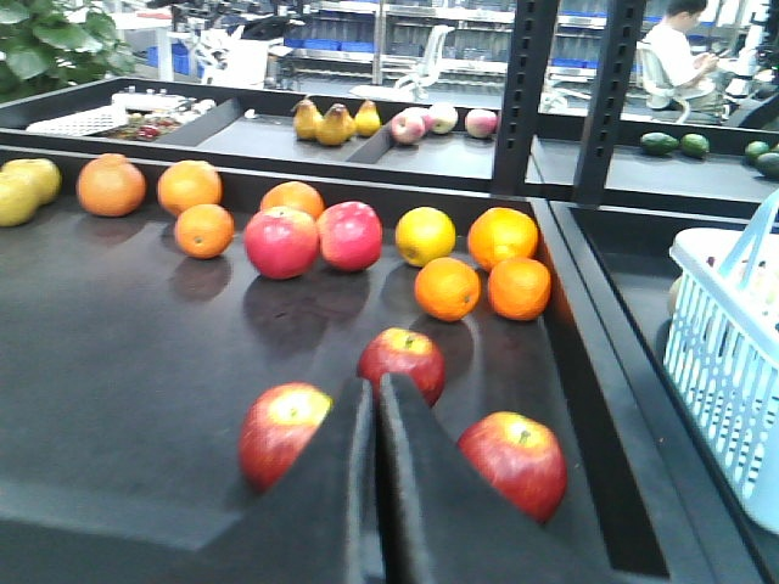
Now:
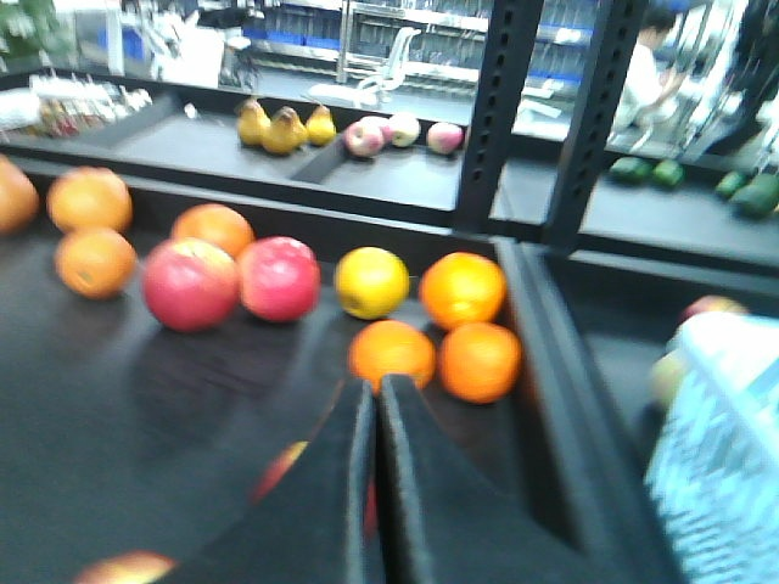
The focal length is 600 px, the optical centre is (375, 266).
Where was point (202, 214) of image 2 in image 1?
[283, 188]
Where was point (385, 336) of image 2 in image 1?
[441, 267]
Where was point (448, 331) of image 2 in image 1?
[491, 268]
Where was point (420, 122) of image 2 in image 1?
[457, 109]
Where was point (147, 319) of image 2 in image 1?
[247, 271]
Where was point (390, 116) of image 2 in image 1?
[429, 106]
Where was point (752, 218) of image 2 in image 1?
[778, 178]
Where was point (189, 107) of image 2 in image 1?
[248, 109]
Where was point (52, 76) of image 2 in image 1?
[131, 87]
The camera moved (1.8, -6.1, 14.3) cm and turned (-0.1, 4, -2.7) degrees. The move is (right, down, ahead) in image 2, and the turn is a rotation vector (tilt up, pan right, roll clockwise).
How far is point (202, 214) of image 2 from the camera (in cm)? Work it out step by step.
In image 1: (283, 188)
Lens distortion: small
Without the rotation = (283, 188) rotated by (0.1, -4, 2.7) degrees = (243, 181)
Disparity in x = 243 - 202 = 41 px
Pixels from centre = 243 - 375 = -132 px
Depth = (focal length · move right - pixels from centre · move ahead) / disparity = (600 · 1.8 - (-132) · 14.3) / 41 = (1080 - (-1887.6)) / 41 = 2967.6 / 41 = 72.4 cm
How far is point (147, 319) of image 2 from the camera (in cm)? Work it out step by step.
In image 1: (247, 271)
Lens distortion: small
Without the rotation = (247, 271) rotated by (0.1, -4, 2.7) degrees = (202, 263)
Disparity in y = 263 - 319 = -56 px
Pixels from centre = 263 - 266 = -3 px
Depth = (focal length · move down - pixels from centre · move ahead) / disparity = (600 · (-6.1) - (-3) · 14.3) / (-56) = (-3660 - (-42.9)) / (-56) = -3617.1 / (-56) = 64.6 cm
